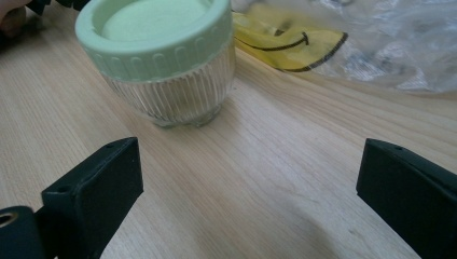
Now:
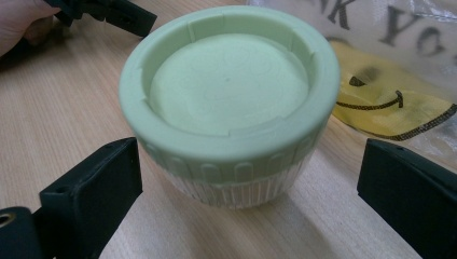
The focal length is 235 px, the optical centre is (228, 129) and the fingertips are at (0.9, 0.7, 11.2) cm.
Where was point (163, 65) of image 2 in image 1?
[112, 17]
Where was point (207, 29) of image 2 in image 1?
out of view
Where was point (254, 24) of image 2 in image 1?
out of view
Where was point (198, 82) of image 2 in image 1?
[137, 23]
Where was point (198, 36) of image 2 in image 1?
out of view
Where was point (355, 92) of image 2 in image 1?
[273, 38]
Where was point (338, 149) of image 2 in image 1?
[267, 85]
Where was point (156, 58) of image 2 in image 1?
[106, 13]
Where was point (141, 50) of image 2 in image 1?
[93, 3]
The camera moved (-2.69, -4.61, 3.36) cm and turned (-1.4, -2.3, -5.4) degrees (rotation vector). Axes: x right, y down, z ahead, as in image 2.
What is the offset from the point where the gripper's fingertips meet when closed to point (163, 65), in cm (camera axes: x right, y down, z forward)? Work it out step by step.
Same point in image 1: (112, 17)
Lens distortion: small
With the camera's turn undone = (112, 17) rotated by (1.4, 2.3, 5.4) degrees = (133, 2)
Shift in y = 2 − 65 = -63 px
Pixels from centre = 2 − 129 = -127 px
Depth = (focal length × move down − pixels from centre × move ahead) ÷ shift = (235 × (-4.61) − (-127) × 3.36) ÷ (-63) = (-1083.35 − (-426.72)) ÷ (-63) = -656.63 ÷ (-63) = 10.4 cm
Right of the camera = (x − centre x) × depth ÷ focal length = (163 − 228) × 10.4 ÷ 235 = -2.9 cm
Down from the camera = (y − centre y) × depth ÷ focal length = (65 − 129) × 10.4 ÷ 235 = -2.8 cm
Offset = (right, down, depth) − fingertips = (-2.9, -2.8, 10.4) − (0.9, 0.7, 11.2) = (-3.8, -3.5, -0.8) cm
Would the fingertips close on that exact spot? no
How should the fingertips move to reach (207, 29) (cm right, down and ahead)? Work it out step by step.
Same point in image 1: out of view, so can't triangulate
Depth ≈ 10.7 cm
Right of the camera = (x − centre x) × depth ÷ focal length = (207 − 228) × 10.7 ÷ 235 = -1.0 cm
Down from the camera = (y − centre y) × depth ÷ focal length = (29 − 129) × 10.7 ÷ 235 = -4.6 cm
Offset = (right, down, depth) − fingertips = (-1.0, -4.6, 10.7) − (0.9, 0.7, 11.2) = (-1.9, -5.3, -0.5) cm
Would the fingertips close on that exact spot? no
